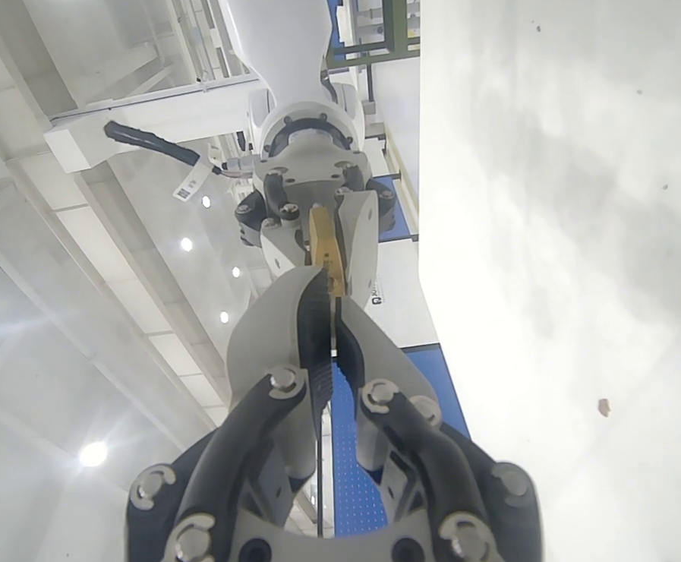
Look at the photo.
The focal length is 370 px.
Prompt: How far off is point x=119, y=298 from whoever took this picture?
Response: 13.8 feet

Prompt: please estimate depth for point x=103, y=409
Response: 12.7 feet

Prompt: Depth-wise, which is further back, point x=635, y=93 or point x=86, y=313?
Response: point x=86, y=313

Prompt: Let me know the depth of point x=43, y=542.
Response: 10.0 feet

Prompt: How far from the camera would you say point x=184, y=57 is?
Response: 15.1 feet

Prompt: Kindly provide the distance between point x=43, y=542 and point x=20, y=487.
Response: 2.0 feet

